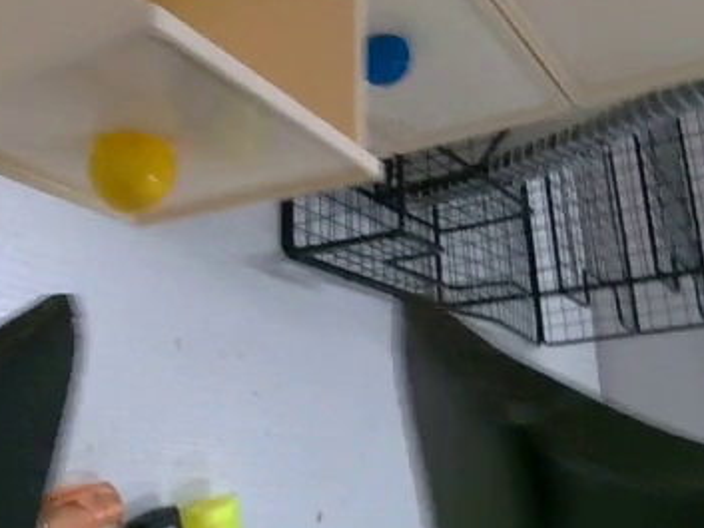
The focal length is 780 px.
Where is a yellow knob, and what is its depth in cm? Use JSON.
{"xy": [130, 162], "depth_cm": 16.1}
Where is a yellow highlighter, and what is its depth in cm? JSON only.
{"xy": [210, 521], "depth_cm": 31.5}
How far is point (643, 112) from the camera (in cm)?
39.3
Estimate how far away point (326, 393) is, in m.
0.423
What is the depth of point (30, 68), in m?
0.138
